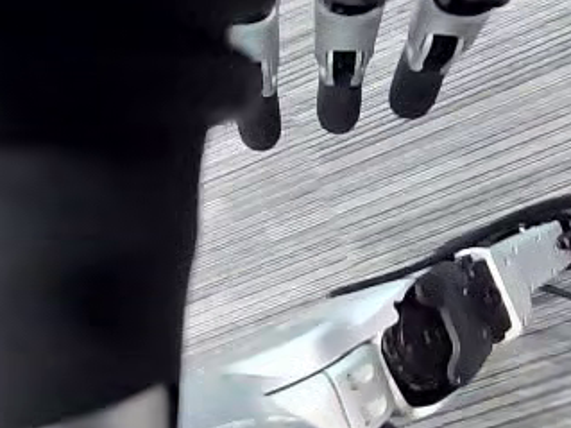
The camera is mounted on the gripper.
**Question:** Which one is closer to the lens, the spot at (233, 162) or the spot at (326, 24), in this image?
1: the spot at (233, 162) 2: the spot at (326, 24)
**Answer:** 2

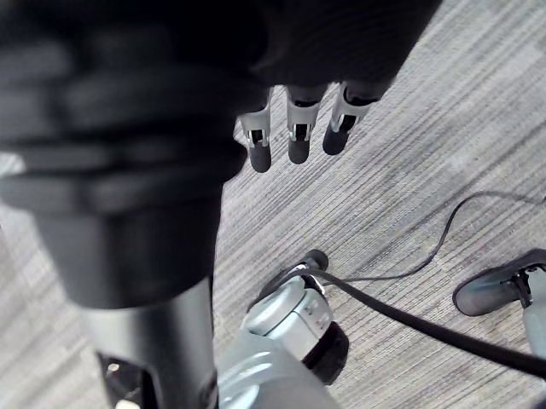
**Question:** Which one is closer to the lens, the spot at (175, 251) or the spot at (447, 280), in this image?
1: the spot at (447, 280) 2: the spot at (175, 251)
**Answer:** 2

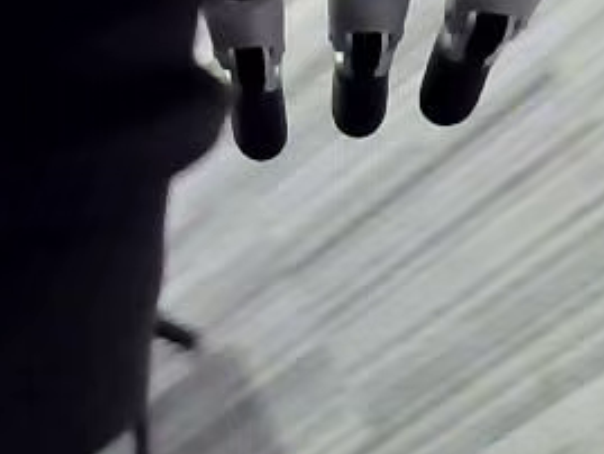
**Question:** Which one is closer to the lens, the spot at (81, 367) or the spot at (578, 183), in this image?
1: the spot at (81, 367) 2: the spot at (578, 183)
**Answer:** 1

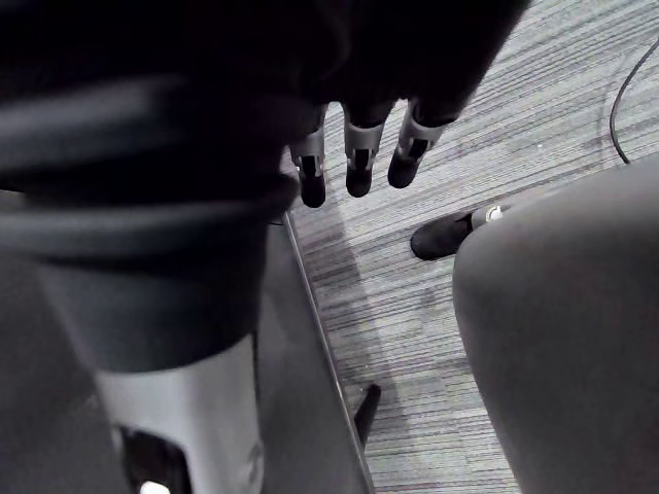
**Question:** Which one is closer to the lens, the spot at (254, 221) or the spot at (569, 412), in this image?
1: the spot at (254, 221) 2: the spot at (569, 412)
**Answer:** 1

